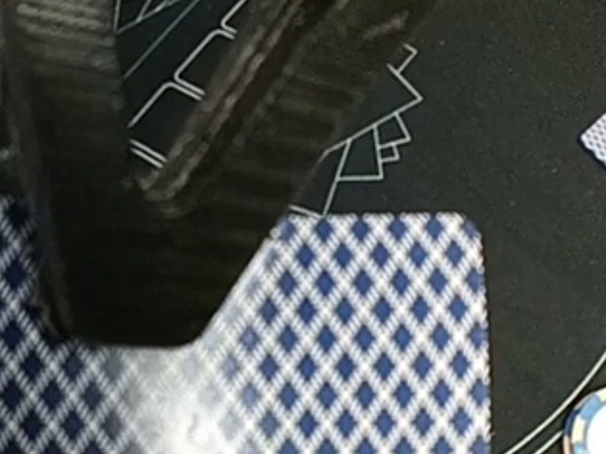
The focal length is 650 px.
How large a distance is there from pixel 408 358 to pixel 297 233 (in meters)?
0.018

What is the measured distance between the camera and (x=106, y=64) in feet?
0.173

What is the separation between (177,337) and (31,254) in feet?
0.056

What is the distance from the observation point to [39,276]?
5.9 centimetres

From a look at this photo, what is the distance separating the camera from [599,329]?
226mm

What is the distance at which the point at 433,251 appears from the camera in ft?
0.234

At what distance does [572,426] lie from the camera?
0.208m

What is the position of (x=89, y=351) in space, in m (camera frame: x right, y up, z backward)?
(-0.021, -0.012, -0.061)

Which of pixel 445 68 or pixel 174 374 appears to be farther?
pixel 445 68

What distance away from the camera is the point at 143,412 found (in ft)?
0.199

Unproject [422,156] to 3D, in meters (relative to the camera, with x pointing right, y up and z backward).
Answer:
(0.048, 0.029, -0.259)

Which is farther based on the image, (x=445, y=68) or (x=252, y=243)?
(x=445, y=68)

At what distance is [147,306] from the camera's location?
0.200 feet

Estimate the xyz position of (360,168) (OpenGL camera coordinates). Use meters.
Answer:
(0.023, 0.023, -0.258)

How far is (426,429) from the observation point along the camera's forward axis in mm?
66

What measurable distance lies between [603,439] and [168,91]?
0.737 ft

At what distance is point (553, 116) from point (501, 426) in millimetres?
132

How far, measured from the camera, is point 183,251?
6.1 centimetres

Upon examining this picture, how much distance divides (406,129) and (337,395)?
0.690 ft
